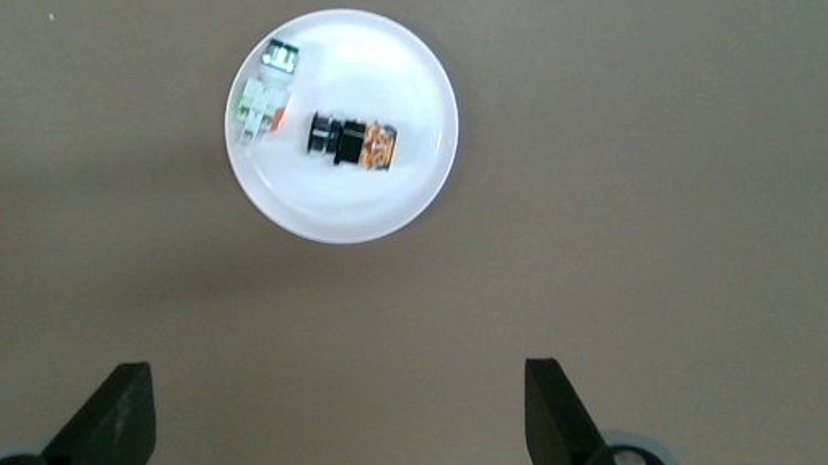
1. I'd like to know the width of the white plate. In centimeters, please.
18.4 cm
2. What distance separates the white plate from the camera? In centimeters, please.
50.9 cm
